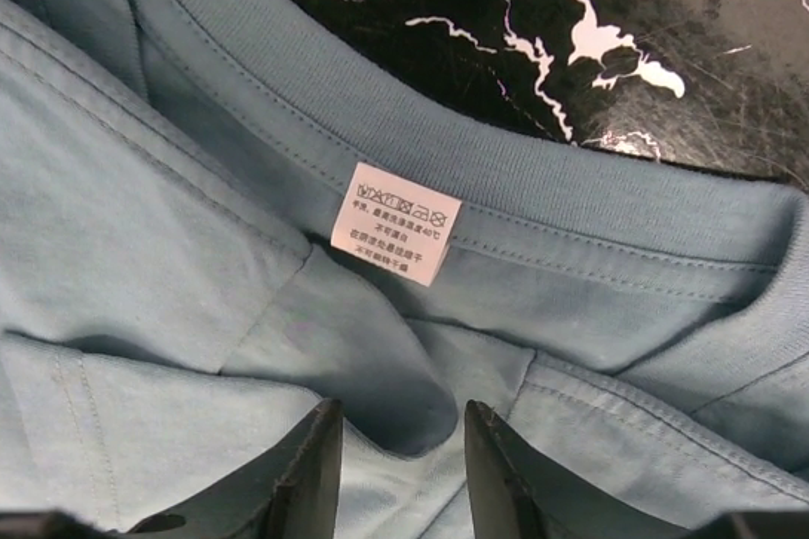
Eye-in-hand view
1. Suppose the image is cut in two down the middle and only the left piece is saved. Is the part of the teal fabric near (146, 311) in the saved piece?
yes
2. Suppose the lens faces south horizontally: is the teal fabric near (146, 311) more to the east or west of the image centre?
east
